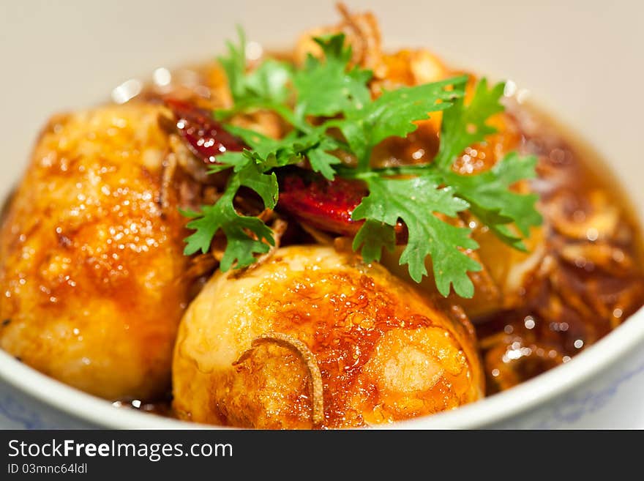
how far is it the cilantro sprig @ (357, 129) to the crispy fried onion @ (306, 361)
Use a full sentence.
In the real scene, the cilantro sprig @ (357, 129) and the crispy fried onion @ (306, 361) are separated by 5 cm, point to point.
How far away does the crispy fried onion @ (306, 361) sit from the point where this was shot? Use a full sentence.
The camera sees the crispy fried onion @ (306, 361) at a depth of 16 cm.
